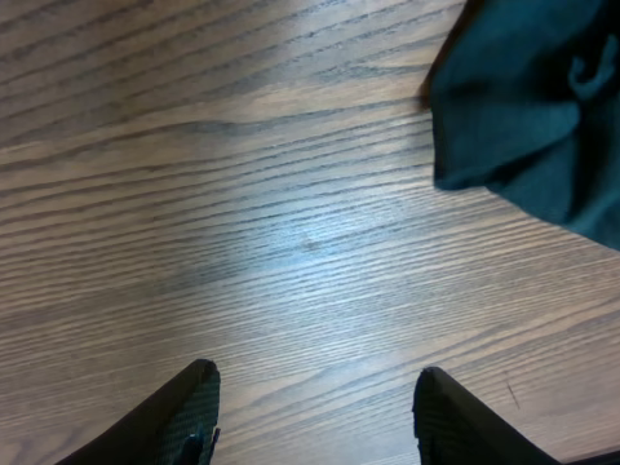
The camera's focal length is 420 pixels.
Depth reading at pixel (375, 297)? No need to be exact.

22 cm

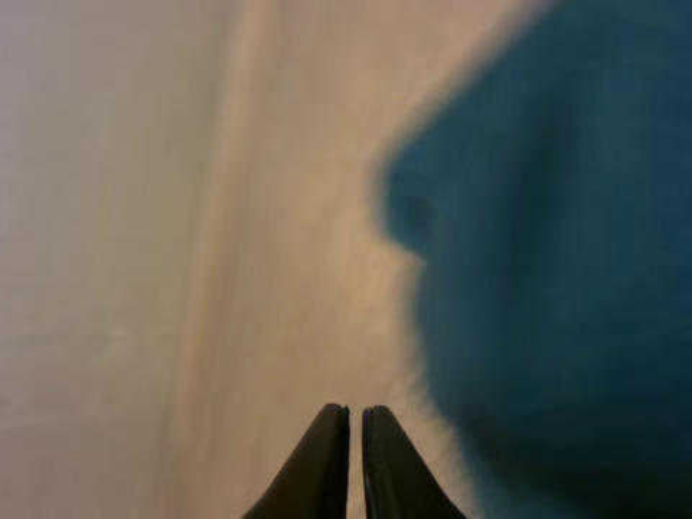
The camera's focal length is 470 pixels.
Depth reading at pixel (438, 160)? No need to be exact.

24 cm

